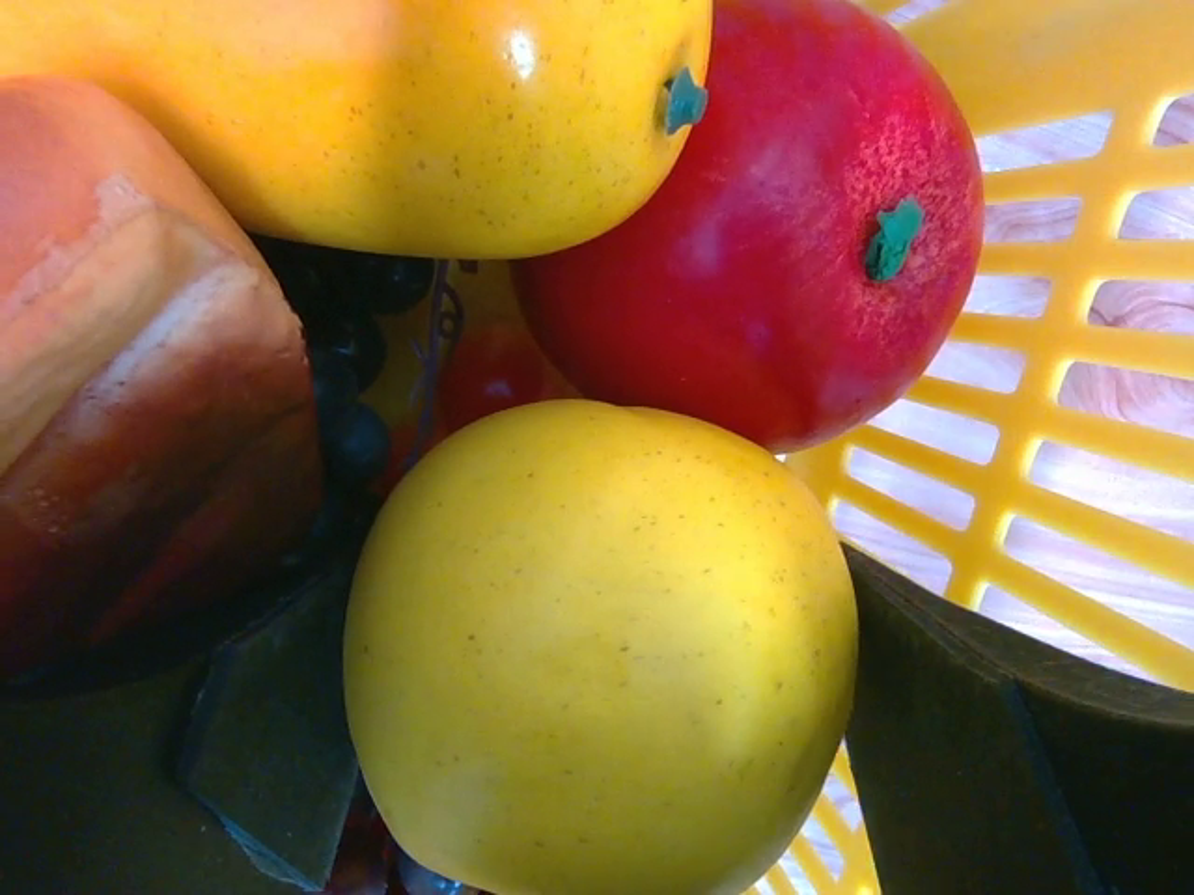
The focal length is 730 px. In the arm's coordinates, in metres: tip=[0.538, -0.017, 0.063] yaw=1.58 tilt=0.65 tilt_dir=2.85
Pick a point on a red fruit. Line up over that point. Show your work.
Red fruit: at (747, 224)
Going straight down, the gripper lands at: (604, 544)
Error right in the image ≈ 0.010 m
Error up in the image ≈ 0.061 m
Image right, in the arm's axes = (cos(yaw), sin(yaw)) = (cos(1.58), sin(1.58)) = (-0.009, 1.000)
Image up, in the arm's axes = (-sin(yaw), cos(yaw)) = (-1.000, -0.009)
Move = error right · image right + error up · image up = 0.010 · (-0.009, 1.000) + 0.061 · (-1.000, -0.009) = (-0.061, 0.009) m
New position = tip + move = (0.538, -0.017) + (-0.061, 0.009) = (0.477, -0.008) m
Length of the move = √((-0.061)² + 0.009²) = 0.062 m
Lined up before the move (within 0.02 m)? 0.062 ≥ 0.02, so no
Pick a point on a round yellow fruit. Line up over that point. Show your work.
Round yellow fruit: at (597, 636)
Going straight down, the gripper lands at: (604, 544)
Error right in the image ≈ -0.014 m
Error up in the image ≈ 0.014 m (measured parallel to the ground, though from here the point appears below the landing spot)
Image right, in the arm's axes = (cos(yaw), sin(yaw)) = (cos(1.58), sin(1.58)) = (-0.009, 1.000)
Image up, in the arm's axes = (-sin(yaw), cos(yaw)) = (-1.000, -0.009)
Move = error right · image right + error up · image up = -0.014 · (-0.009, 1.000) + 0.014 · (-1.000, -0.009) = (-0.014, -0.014) m
New position = tip + move = (0.538, -0.017) + (-0.014, -0.014) = (0.524, -0.031) m
Length of the move = √((-0.014)² + (-0.014)²) = 0.01980 m
Lined up before the move (within 0.02 m)? 0.01980 < 0.02, so yes
